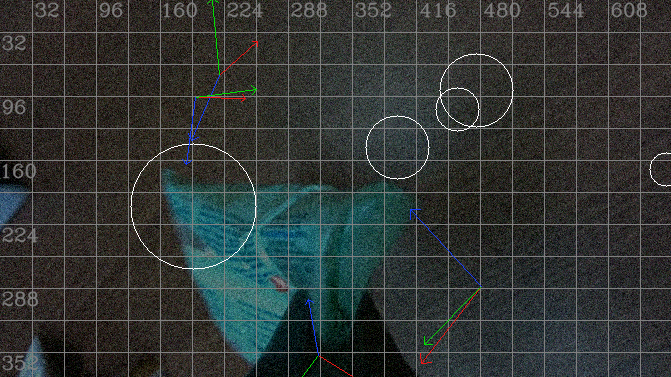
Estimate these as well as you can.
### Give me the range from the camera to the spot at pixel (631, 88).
Approximately 20.8 centimetres.

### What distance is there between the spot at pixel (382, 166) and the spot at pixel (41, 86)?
Roughly 33.9 centimetres.

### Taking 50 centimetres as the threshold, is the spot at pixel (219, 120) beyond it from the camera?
no

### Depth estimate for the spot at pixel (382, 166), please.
Its depth is about 25.1 centimetres.

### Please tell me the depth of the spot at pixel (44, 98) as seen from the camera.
Close to 32.7 centimetres.

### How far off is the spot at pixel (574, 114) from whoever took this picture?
It's 21.7 centimetres away.

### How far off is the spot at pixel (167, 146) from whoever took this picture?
The camera is 29.6 centimetres from the spot at pixel (167, 146).

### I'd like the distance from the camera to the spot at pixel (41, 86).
The camera is 32.6 centimetres from the spot at pixel (41, 86).

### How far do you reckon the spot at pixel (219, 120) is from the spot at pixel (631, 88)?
About 28.5 centimetres, straight-line.

